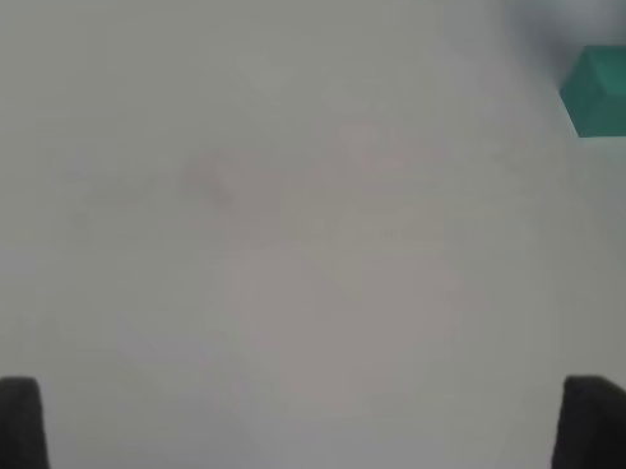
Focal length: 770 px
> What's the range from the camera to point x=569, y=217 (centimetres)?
44.7 centimetres.
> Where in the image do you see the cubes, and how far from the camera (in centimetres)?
x=612, y=91, 45.7 centimetres
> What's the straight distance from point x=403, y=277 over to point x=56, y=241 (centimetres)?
18.1 centimetres.
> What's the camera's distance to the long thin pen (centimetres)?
Long thin pen not visible.
